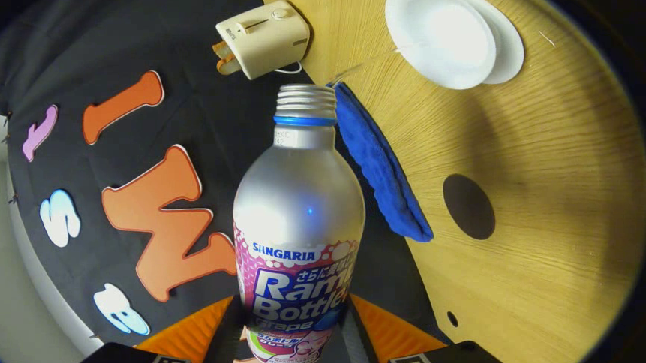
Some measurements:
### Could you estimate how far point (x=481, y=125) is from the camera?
Approximately 17.1 cm.

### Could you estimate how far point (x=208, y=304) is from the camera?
Approximately 44.1 cm.

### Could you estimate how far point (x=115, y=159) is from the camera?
Approximately 43.4 cm.

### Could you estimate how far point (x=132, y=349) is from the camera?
Approximately 4.6 cm.

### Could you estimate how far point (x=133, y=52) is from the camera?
Approximately 41.9 cm.

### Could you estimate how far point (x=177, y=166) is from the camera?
Approximately 44.7 cm.

